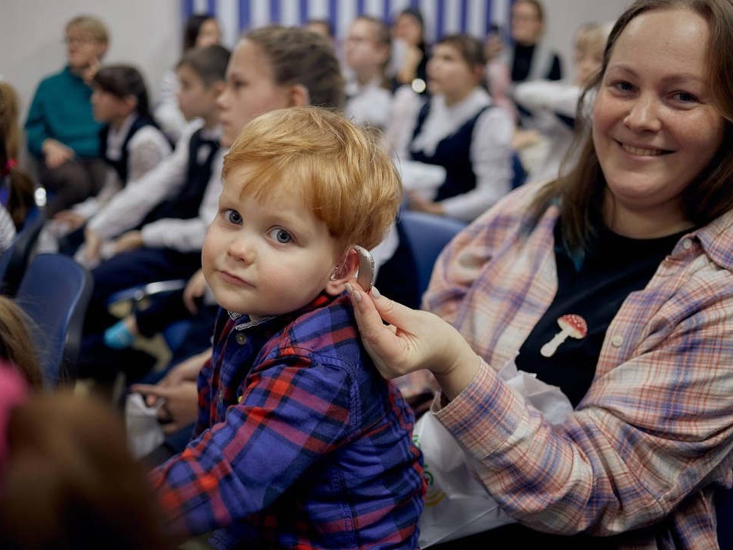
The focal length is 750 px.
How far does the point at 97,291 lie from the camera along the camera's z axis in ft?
8.54

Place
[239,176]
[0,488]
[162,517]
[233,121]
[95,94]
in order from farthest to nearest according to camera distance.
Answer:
1. [95,94]
2. [233,121]
3. [239,176]
4. [162,517]
5. [0,488]

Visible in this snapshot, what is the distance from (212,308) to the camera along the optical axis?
215 cm

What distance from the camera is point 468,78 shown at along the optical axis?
12.3ft

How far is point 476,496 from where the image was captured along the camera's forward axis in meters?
1.26

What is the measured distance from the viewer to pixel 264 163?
36.2 inches

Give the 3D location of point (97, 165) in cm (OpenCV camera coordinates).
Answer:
(-122, -50, 338)

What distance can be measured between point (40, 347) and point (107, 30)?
3982mm

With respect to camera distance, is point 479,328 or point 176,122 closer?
point 479,328

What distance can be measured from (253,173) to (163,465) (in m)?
0.36

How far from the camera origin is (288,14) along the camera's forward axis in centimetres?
675

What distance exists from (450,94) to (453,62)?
170mm

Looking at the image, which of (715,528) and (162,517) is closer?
(162,517)

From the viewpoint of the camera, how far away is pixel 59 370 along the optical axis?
1.30 metres

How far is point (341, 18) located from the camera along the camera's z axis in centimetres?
690

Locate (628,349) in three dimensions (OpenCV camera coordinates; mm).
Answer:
(423, 120, 1211)

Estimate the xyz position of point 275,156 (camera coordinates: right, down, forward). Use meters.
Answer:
(-0.11, -0.15, 0.92)

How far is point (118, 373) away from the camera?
8.28ft

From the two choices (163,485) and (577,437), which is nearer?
(163,485)

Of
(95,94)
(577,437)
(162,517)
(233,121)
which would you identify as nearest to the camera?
(162,517)

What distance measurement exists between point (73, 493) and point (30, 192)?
178cm

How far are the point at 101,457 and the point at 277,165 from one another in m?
0.52

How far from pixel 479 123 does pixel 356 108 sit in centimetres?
180
